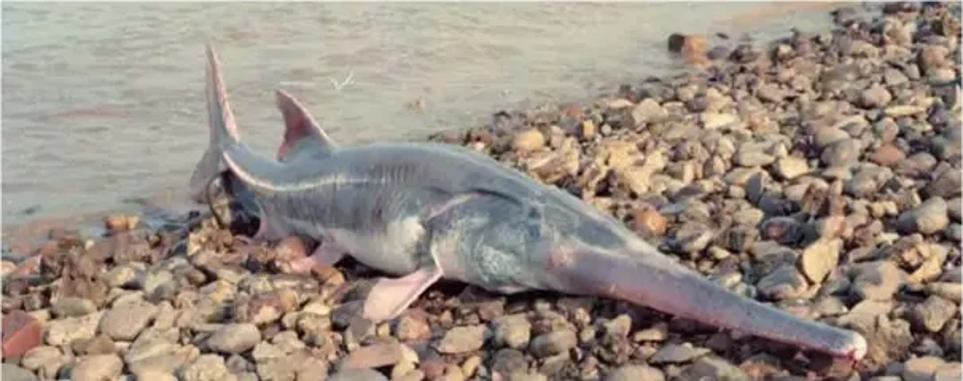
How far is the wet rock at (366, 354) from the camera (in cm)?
512.1
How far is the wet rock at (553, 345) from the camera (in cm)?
507.8
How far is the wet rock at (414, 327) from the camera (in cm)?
546.5
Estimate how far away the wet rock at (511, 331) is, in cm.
521.9
